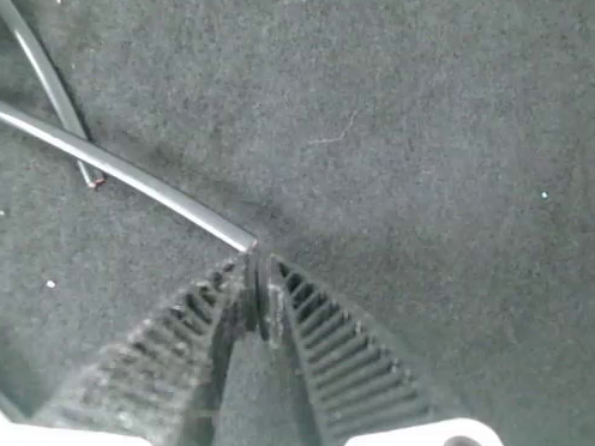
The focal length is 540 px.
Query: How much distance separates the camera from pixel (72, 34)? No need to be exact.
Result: Around 14 cm.
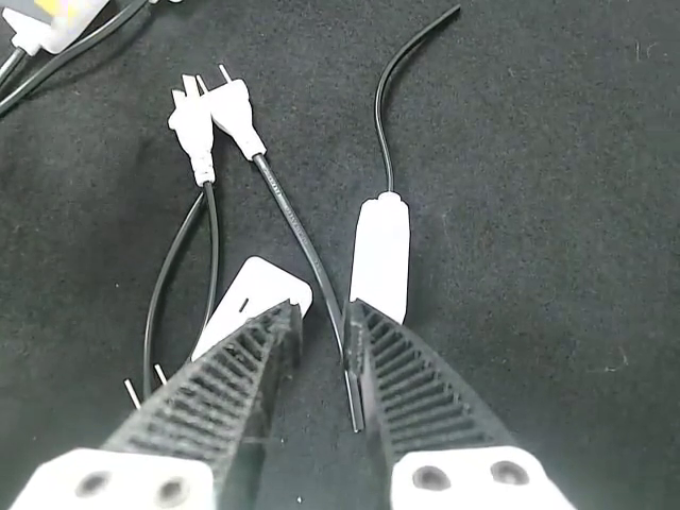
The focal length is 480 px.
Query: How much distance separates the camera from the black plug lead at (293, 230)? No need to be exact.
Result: Around 21 cm.
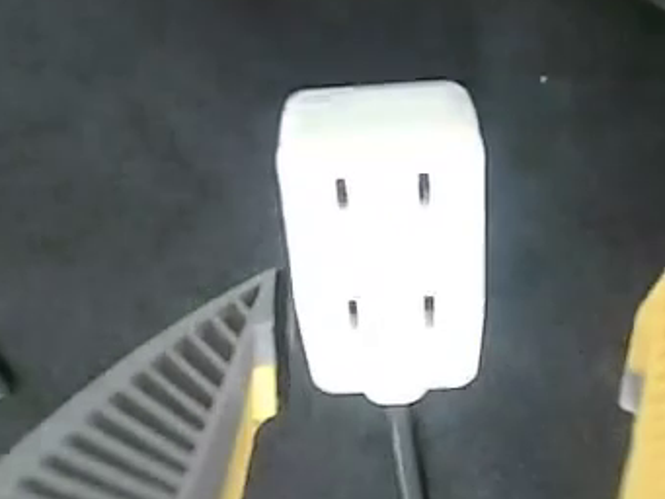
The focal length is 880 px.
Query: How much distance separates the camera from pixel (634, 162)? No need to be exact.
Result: Around 15 cm.
